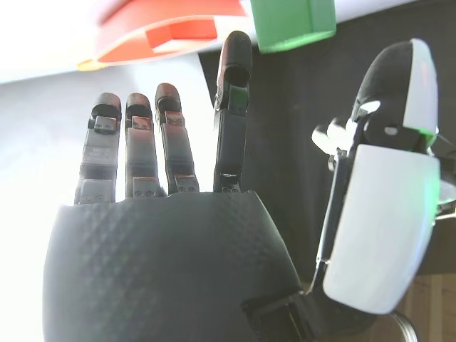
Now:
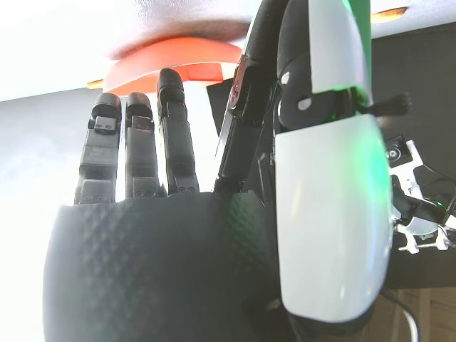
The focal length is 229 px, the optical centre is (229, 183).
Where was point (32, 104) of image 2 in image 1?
[27, 89]
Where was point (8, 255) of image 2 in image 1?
[9, 244]
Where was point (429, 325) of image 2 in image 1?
[441, 315]
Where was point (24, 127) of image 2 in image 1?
[20, 113]
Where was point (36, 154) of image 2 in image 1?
[33, 140]
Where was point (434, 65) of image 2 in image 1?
[443, 39]
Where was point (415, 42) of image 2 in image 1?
[423, 15]
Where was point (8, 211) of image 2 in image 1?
[7, 199]
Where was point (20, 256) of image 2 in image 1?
[20, 244]
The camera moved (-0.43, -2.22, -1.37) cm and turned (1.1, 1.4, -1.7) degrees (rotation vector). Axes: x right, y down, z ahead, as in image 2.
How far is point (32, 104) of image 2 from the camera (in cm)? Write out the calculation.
Same point in image 1: (27, 89)
Lens distortion: too large to triangulate
Depth by eye ~ 32.7 cm
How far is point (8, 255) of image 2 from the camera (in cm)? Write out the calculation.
Same point in image 1: (9, 244)
Lens distortion: too large to triangulate
Depth by eye ~ 31.8 cm
